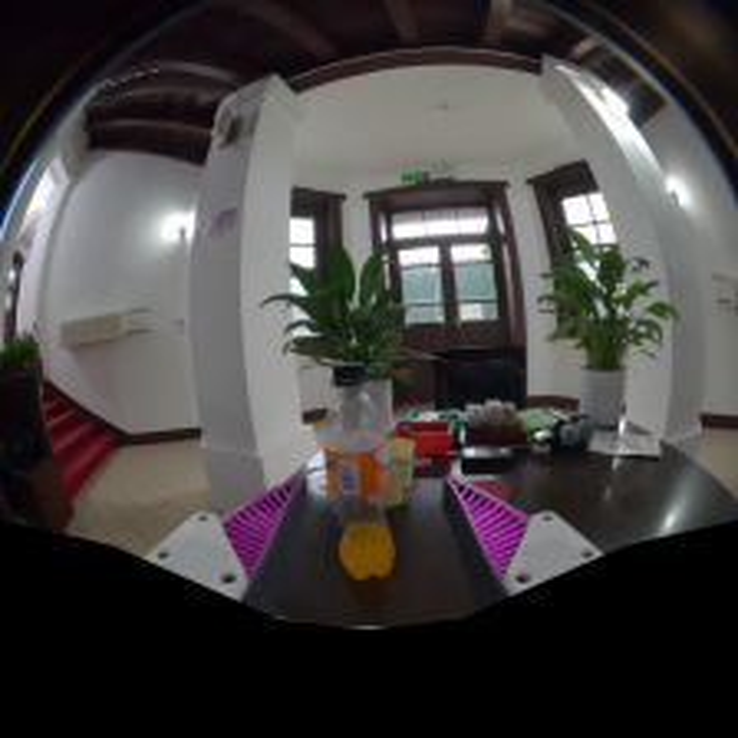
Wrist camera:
<question>Locate the red container with one point.</question>
<answer>(429, 436)</answer>
<question>Checking: how far is point (140, 298) from my camera right now? Answer in m.</question>
<answer>about 2.37 m</answer>
